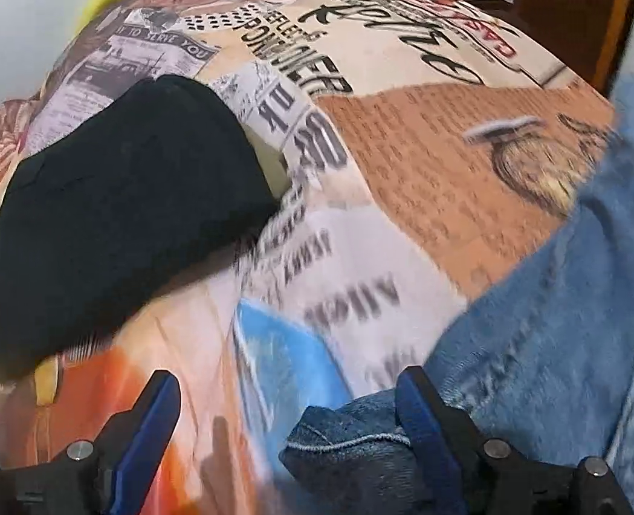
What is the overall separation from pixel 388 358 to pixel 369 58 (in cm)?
27.4

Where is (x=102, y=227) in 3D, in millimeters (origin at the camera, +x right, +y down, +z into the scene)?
(-141, -22, 216)

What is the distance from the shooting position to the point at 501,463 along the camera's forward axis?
0.064 m

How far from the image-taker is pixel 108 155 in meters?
0.253

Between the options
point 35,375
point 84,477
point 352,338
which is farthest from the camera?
point 35,375

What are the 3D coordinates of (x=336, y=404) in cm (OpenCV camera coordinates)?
(0.8, 5.4, 12.9)

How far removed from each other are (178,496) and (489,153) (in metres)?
0.288

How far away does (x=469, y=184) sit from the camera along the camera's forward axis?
221 mm

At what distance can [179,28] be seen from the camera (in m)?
0.442

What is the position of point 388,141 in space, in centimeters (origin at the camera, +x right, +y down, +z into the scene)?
(5.0, -8.0, 24.4)

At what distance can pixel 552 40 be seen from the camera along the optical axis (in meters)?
1.470

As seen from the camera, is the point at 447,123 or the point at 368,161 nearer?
the point at 368,161

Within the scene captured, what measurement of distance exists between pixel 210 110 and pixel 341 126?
10.1cm

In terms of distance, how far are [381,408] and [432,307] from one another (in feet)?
0.173

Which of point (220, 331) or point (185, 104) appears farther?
point (185, 104)

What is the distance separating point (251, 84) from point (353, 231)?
0.766ft

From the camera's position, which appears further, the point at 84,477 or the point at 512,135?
the point at 512,135

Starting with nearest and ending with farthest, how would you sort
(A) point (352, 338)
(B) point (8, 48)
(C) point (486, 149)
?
(A) point (352, 338) → (C) point (486, 149) → (B) point (8, 48)

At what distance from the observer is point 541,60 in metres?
0.365

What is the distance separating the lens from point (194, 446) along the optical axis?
0.152 m

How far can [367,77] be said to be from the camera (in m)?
0.283

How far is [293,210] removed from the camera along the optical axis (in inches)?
8.19

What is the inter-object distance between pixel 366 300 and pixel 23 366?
238mm
